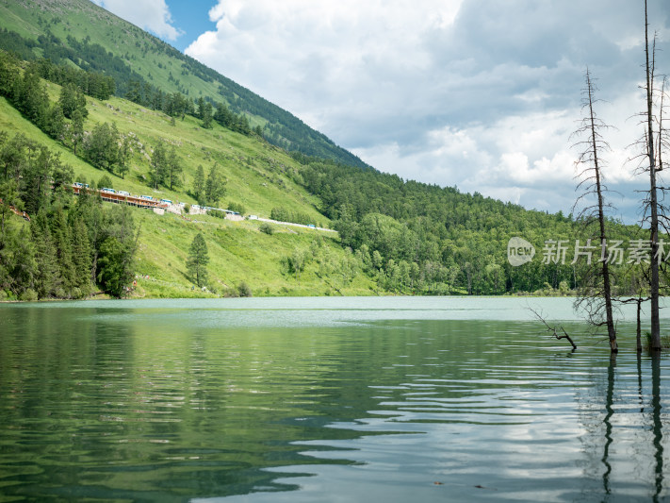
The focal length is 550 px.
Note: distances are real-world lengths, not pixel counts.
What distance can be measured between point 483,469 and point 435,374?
14.9 metres

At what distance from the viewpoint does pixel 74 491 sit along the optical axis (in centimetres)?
956

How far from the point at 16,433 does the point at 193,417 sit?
443 centimetres

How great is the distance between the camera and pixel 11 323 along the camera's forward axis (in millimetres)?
57013

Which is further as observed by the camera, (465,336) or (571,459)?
(465,336)

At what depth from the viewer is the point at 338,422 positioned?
15334 mm

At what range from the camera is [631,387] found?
21.5 meters

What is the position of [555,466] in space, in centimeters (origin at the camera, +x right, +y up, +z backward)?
(445, -434, -1098)

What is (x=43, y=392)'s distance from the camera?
1999 cm

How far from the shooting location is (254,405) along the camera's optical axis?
17.8 meters

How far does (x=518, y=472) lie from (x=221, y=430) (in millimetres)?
7415

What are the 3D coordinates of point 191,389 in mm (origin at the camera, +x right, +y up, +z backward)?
(-5525, -5316, -21120)

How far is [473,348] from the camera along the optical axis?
3746 cm

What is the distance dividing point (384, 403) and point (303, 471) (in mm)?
7872

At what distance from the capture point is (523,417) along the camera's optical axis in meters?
15.9

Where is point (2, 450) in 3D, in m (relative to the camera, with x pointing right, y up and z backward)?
(-7.36, -4.40, -12.14)

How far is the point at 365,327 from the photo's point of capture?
57.6m

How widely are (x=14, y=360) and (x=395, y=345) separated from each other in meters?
23.7

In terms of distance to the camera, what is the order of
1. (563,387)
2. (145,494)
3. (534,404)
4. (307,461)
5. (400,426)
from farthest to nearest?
(563,387), (534,404), (400,426), (307,461), (145,494)

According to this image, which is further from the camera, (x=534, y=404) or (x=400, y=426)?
(x=534, y=404)

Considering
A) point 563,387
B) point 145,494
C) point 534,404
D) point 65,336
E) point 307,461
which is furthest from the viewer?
point 65,336

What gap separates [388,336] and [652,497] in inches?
1513

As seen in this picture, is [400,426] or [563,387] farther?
[563,387]
